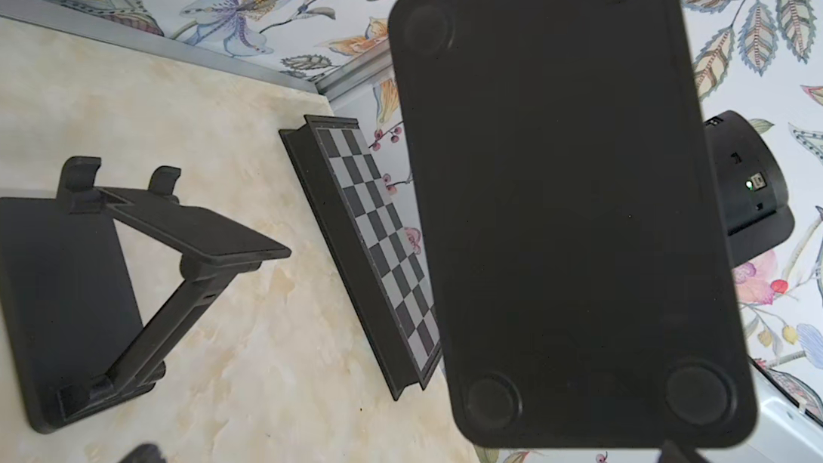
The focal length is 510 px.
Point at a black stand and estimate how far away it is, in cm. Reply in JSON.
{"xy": [87, 356], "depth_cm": 27.4}
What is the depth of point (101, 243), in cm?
30.9
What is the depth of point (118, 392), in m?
0.26
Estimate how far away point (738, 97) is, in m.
0.67
